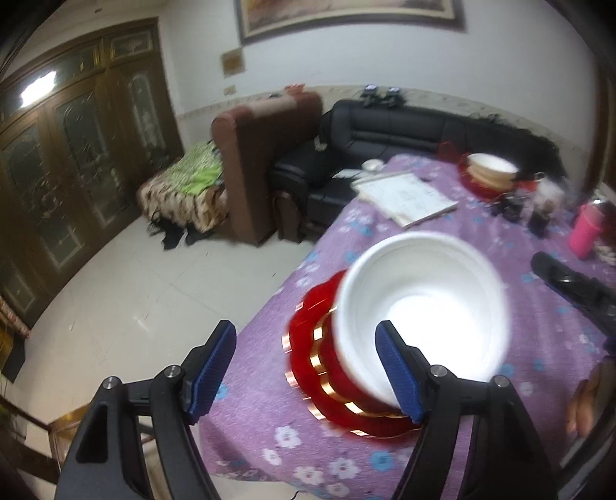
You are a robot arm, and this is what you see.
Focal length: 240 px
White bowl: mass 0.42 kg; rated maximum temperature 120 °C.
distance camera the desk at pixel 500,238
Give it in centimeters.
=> It's roughly 34.4 centimetres from the lens.
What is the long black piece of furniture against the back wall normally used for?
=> It is a sofa, which is normally used for sitting or relaxing on.
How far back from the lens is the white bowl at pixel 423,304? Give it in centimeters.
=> Somewhere near 19.1 centimetres.
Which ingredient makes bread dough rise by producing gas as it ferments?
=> Yeast
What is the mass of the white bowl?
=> 0.42 kg
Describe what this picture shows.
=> A gripper is holding a white bowl near red, gold-edged dishes on a table with a purple floral cloth, in a living room with a black sofa and dark wooden doors.
